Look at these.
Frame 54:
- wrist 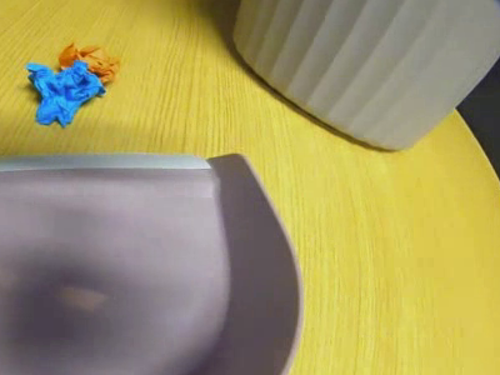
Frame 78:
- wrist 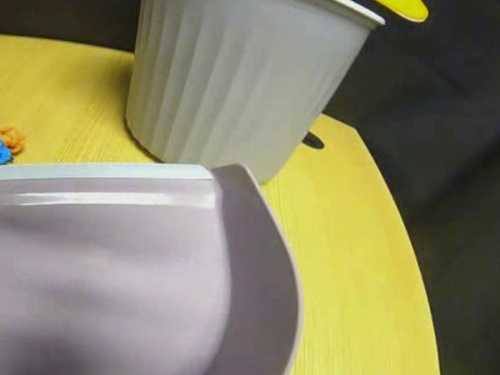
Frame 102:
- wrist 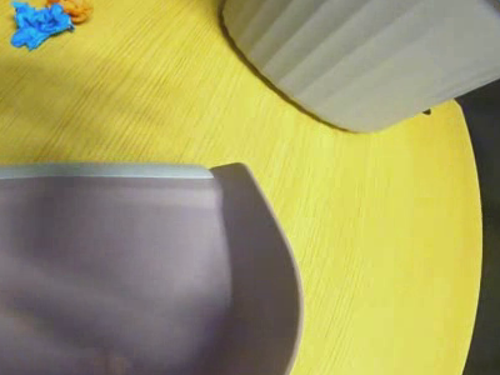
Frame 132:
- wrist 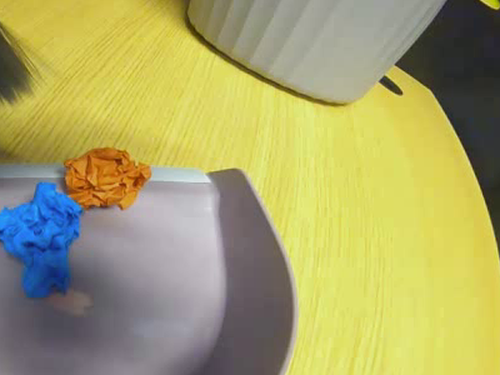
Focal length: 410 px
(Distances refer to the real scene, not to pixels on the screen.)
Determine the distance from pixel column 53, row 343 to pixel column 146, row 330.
around 4.2 cm
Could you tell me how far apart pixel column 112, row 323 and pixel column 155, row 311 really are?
around 2.0 cm
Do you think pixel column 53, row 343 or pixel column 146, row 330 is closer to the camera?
pixel column 53, row 343
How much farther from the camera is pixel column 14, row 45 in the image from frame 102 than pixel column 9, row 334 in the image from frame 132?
11.1 cm
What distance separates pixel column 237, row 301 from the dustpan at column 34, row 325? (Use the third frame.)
around 9.2 cm
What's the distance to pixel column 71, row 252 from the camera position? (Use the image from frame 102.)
around 16.0 cm
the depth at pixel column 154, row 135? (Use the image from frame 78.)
around 38.6 cm
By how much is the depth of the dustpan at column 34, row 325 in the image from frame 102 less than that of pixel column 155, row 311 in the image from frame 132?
2.8 cm
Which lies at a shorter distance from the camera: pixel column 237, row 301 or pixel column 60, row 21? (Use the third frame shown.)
pixel column 237, row 301
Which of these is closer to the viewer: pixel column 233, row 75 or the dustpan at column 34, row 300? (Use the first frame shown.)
the dustpan at column 34, row 300
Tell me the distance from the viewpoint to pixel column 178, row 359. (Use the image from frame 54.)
around 14.8 cm
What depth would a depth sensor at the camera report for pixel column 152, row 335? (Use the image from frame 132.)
around 15.7 cm
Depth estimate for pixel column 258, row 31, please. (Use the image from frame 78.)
around 27.7 cm
